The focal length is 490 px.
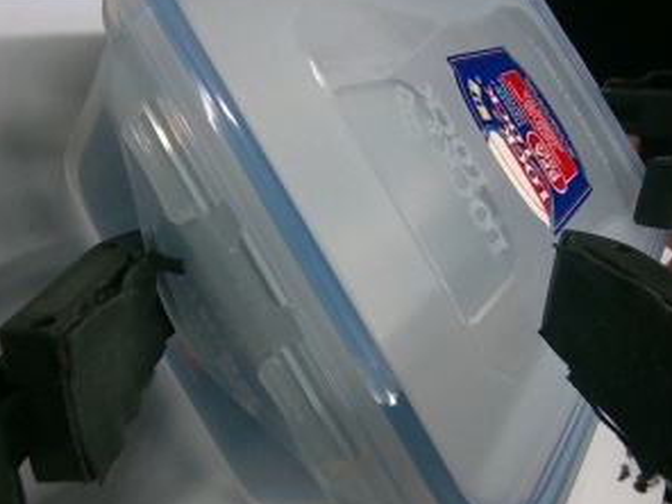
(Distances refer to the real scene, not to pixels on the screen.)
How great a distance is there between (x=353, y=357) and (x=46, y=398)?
0.136 feet

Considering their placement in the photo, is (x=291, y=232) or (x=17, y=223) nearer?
(x=291, y=232)

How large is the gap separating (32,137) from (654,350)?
139 millimetres

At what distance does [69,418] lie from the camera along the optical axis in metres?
0.063

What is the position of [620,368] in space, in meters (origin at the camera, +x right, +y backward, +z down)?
(0.045, -0.081, 0.019)

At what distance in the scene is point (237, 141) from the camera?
0.071 meters

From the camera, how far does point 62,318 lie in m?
0.063

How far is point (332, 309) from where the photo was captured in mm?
72

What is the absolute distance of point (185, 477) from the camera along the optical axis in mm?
115

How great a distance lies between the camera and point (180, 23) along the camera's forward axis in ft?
0.232

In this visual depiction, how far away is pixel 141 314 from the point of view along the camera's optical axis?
0.262ft

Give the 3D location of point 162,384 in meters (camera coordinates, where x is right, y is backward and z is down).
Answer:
(-0.041, -0.115, 0.031)

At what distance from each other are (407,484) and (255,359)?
30 mm

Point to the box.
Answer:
(341,141)

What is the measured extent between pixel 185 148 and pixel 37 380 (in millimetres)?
37

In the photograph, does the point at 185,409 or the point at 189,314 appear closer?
the point at 189,314

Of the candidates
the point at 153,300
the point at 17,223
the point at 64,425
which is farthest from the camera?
the point at 17,223

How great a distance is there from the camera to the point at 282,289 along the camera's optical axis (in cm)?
7.2
